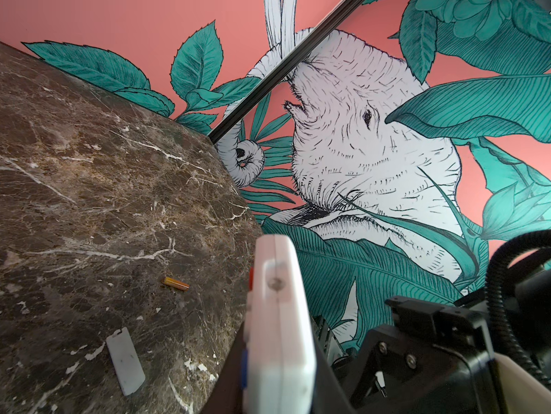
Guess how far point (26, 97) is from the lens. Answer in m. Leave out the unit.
0.335

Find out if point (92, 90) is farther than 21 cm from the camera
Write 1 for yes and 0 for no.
1

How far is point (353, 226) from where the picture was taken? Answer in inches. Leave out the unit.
29.6

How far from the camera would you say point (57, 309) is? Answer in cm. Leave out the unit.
23.9

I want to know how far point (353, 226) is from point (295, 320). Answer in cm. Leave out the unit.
73.8

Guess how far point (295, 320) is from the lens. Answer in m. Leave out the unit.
0.058

